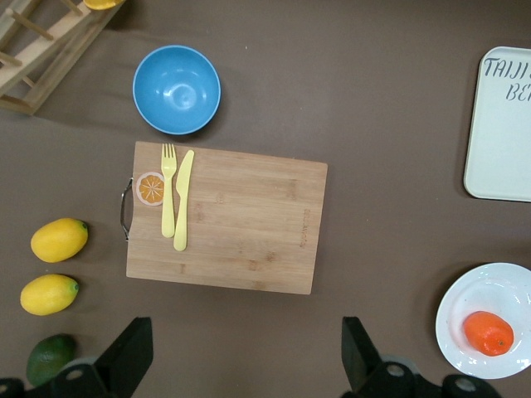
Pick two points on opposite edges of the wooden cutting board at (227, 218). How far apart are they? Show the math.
True size ≈ 32.5 cm
Opposite edges: (132, 208), (319, 229)
Size in the image = √((319 - 132)² + (229 - 208)²) = 188 px
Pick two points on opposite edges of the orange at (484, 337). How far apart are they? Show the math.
True size ≈ 7.0 cm
Opposite edges: (477, 349), (498, 317)
Size in the image = √((498 - 477)² + (349 - 317)²) = 38 px
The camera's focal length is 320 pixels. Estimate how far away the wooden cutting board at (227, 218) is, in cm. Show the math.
Depth = focal length · true size / size in the image = 320 · 32.5 / 188 = 55.3 cm
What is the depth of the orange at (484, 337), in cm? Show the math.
Depth = focal length · true size / size in the image = 320 · 7.0 / 38 = 58.9 cm
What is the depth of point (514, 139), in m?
0.58
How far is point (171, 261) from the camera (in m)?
0.56
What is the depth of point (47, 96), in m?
0.54
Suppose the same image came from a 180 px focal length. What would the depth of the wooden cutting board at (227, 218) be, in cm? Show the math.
Depth = focal length · true size / size in the image = 180 · 32.5 / 188 = 31.1 cm
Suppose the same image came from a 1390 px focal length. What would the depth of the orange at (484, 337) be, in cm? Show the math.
Depth = focal length · true size / size in the image = 1390 · 7.0 / 38 = 256.1 cm
